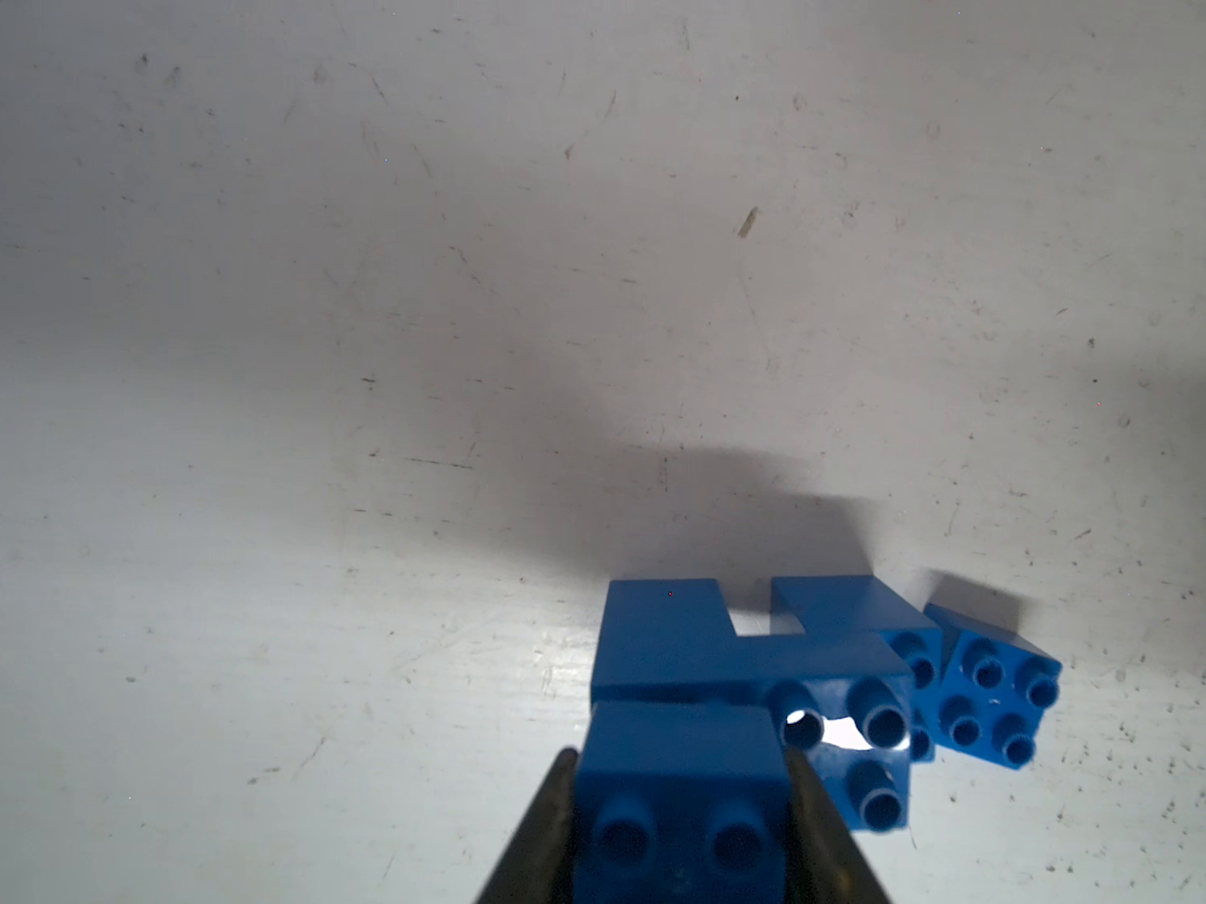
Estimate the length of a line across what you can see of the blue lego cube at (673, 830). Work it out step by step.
Actual size ~ 3.0 cm
Edge pixels: (574, 828), (785, 833)
Apparent size = sqrt((785 - 574)**2 + (833 - 828)**2) = 211 px
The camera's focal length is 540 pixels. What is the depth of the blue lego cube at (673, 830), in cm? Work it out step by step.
Distance = focal length * actual size / apparent size = 540 * 3.0 / 211 = 7.7 cm
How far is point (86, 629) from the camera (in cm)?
14.9
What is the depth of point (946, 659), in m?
0.15
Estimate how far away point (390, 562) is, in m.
0.15
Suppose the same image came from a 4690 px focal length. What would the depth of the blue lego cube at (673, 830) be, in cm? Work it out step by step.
Distance = focal length * actual size / apparent size = 4690 * 3.0 / 211 = 66.7 cm
